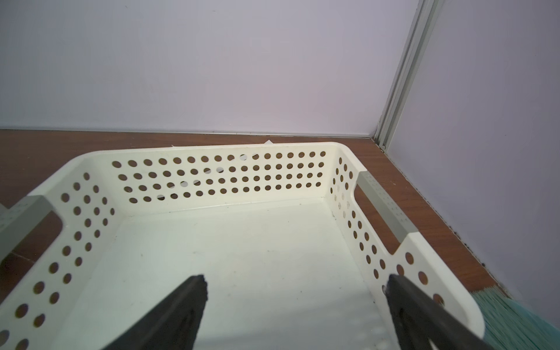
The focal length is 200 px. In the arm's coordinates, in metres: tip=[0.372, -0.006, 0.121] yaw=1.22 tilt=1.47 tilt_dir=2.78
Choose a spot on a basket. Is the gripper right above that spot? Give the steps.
Basket: at (249, 215)
Spot straight below the gripper: below the picture
Offset right in the picture ≈ -0.050 m
Offset up in the picture ≈ 0.148 m
Picture right, in the arm's axes = (cos(yaw), sin(yaw)) = (cos(1.22), sin(1.22)) = (0.344, 0.939)
Picture up, in the arm's axes = (-sin(yaw), cos(yaw)) = (-0.939, 0.344)
Move = offset right × picture right + offset up × picture up = -0.050 × (0.344, 0.939) + 0.148 × (-0.939, 0.344) = (-0.156, 0.004) m
Target = tip + move = (0.372, -0.006) + (-0.156, 0.004) = (0.216, -0.002) m
Length of the move = √((-0.156)² + 0.004²) = 0.156 m
Lined up (within 0.02 m)? 0.156 ≥ 0.02, so no
